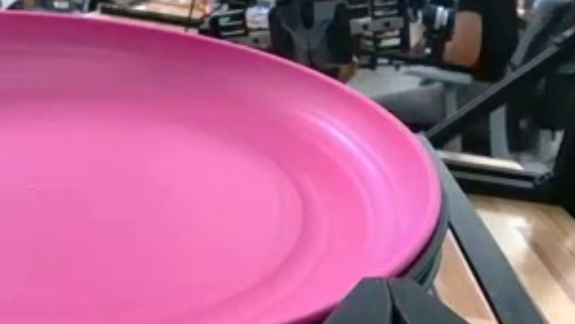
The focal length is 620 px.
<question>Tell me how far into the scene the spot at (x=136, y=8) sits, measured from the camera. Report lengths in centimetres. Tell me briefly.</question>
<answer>Looks like 202 centimeters.</answer>
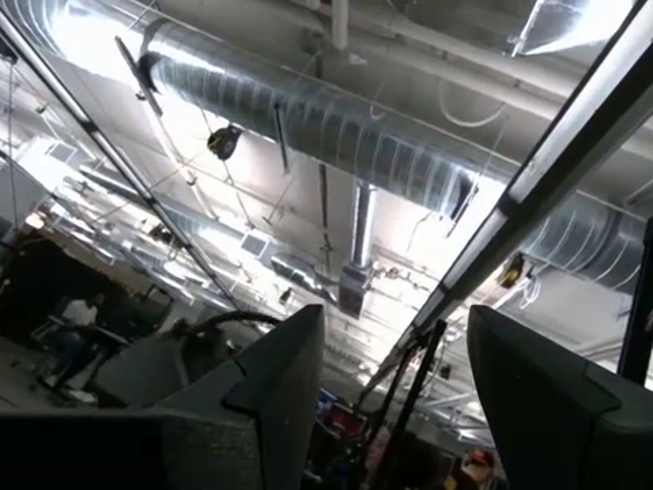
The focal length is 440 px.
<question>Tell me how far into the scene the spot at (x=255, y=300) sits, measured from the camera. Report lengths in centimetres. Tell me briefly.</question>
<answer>Looks like 598 centimeters.</answer>
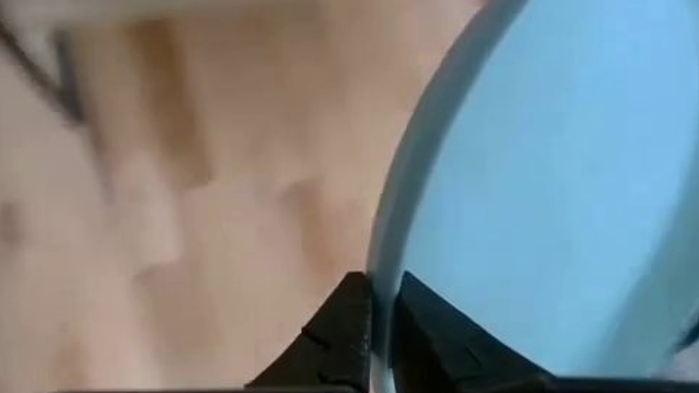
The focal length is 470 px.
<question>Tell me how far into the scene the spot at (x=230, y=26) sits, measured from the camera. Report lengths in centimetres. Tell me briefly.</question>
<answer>Looks like 40 centimeters.</answer>
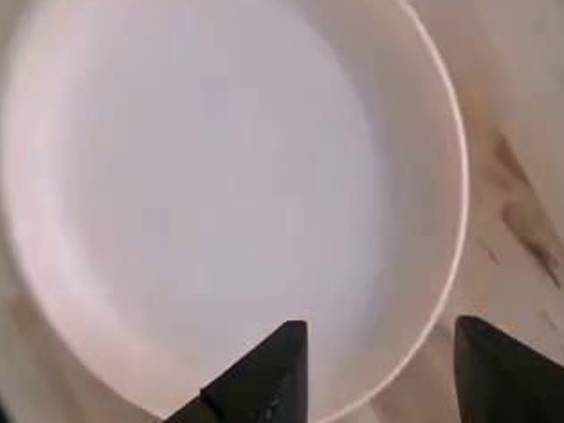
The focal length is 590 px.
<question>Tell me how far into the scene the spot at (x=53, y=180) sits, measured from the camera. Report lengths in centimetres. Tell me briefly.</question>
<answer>Looks like 26 centimeters.</answer>
